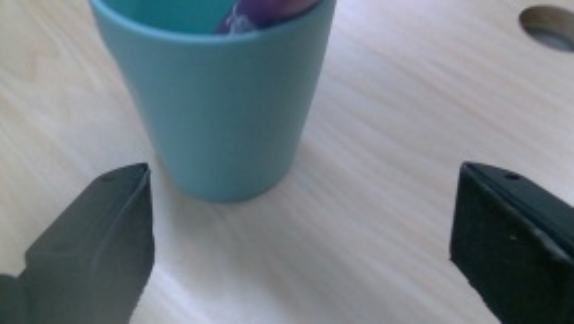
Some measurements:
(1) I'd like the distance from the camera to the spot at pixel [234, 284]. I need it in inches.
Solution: Approximately 7.5 inches
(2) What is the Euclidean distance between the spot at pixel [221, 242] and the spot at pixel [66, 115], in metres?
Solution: Approximately 0.114 metres
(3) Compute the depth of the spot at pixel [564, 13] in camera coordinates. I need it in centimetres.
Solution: Approximately 33.1 centimetres
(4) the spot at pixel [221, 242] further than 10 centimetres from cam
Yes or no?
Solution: Yes
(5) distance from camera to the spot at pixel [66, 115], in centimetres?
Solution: Approximately 23.9 centimetres
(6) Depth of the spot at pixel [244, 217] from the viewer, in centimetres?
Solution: Approximately 21.1 centimetres
